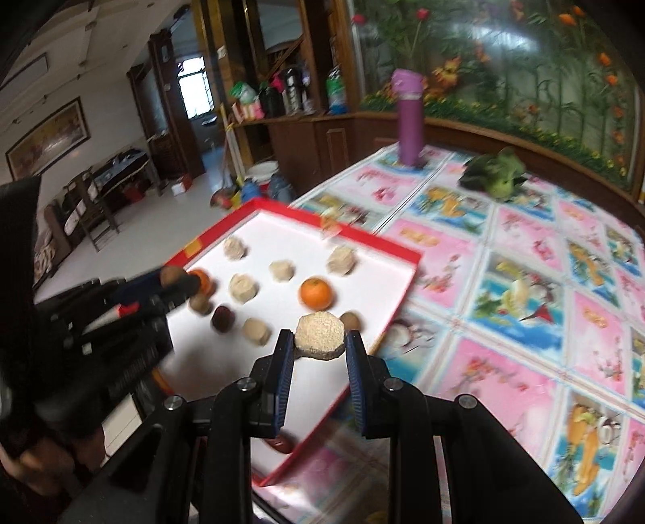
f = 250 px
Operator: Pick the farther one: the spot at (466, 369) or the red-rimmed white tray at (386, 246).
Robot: The red-rimmed white tray at (386, 246)
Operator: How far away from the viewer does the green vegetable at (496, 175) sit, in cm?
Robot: 32.2cm
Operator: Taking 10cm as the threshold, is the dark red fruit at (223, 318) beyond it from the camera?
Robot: Yes
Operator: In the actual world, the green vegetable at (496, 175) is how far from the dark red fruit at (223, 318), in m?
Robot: 0.457m
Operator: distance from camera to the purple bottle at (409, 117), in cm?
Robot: 41.0cm
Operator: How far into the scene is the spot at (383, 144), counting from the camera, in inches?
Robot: 49.0in
